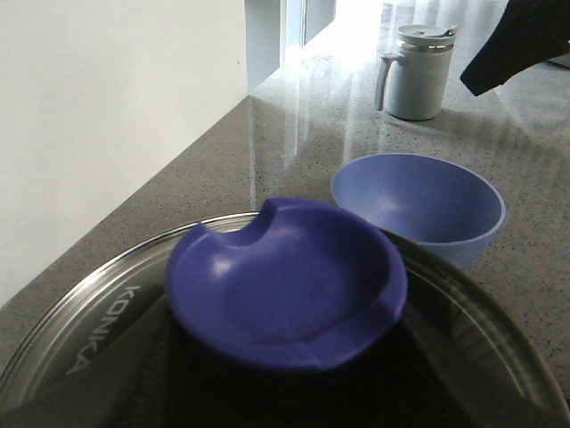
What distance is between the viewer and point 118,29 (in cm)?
42.0

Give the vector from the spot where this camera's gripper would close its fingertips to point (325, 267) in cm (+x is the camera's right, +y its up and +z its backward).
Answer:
(1.2, 1.2, -1.1)

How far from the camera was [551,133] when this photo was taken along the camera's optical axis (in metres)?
0.659

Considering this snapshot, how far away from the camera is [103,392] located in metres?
0.085

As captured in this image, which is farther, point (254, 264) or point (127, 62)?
point (127, 62)

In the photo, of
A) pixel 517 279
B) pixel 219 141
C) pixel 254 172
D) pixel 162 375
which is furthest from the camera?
pixel 219 141

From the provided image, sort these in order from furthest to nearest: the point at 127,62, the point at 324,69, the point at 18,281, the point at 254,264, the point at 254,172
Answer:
the point at 324,69 → the point at 254,172 → the point at 127,62 → the point at 18,281 → the point at 254,264

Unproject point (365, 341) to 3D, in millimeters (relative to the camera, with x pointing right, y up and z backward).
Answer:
(19, -34, -103)

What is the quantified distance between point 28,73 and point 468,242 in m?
0.367

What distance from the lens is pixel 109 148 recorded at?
0.438 meters

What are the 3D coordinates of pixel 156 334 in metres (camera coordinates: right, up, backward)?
(-0.030, -0.032, -0.102)

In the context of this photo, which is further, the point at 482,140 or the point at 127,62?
the point at 482,140

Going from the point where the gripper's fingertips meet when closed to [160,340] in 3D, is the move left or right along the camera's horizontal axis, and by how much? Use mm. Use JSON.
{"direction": "left", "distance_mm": 29}

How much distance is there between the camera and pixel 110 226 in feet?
1.442

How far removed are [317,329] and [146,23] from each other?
0.432m

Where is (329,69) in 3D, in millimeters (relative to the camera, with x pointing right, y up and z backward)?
(88, 254, -879)

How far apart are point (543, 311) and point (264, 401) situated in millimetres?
318

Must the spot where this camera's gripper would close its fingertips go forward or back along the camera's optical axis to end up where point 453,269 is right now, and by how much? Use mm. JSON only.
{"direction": "forward", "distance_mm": 57}

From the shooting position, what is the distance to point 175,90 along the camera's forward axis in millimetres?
536

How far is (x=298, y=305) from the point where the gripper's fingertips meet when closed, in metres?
0.006

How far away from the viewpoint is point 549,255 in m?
0.425

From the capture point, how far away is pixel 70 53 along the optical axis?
36.9cm

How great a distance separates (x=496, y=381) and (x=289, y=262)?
66mm

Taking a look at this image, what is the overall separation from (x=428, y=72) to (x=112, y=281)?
594mm

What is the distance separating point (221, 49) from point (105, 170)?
0.914 ft

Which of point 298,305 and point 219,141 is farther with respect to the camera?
point 219,141

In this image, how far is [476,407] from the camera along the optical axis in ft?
0.267
